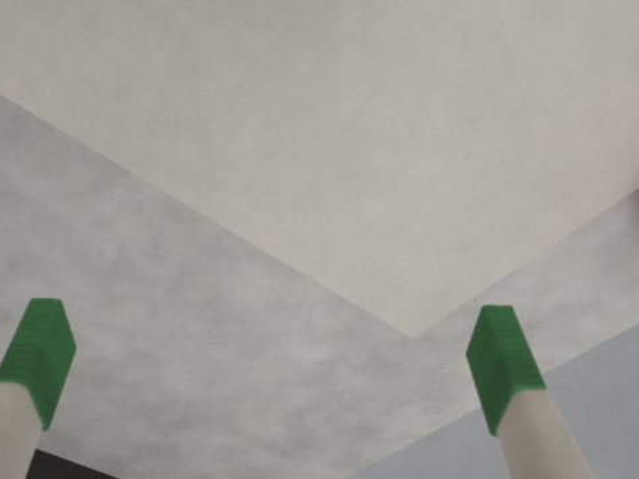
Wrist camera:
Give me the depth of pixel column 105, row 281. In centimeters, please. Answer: 42.2
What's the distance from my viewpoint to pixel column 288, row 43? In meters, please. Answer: 0.305
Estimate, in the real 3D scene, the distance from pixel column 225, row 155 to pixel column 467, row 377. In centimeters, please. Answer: 29.4
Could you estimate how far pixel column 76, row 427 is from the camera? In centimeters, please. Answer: 55.5
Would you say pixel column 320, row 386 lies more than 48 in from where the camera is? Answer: nope
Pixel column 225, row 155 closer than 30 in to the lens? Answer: yep
